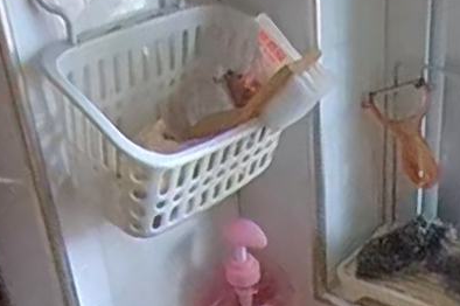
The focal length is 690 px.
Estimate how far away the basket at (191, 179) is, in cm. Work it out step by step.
Opposite edges: (45, 78), (254, 21)
Real size ≈ 18.3 cm
Apparent size = √((254 - 45)² + (78 - 21)²) = 217 px
Depth = focal length · real size / apparent size = 690 · 18.3 / 217 = 58.2 cm
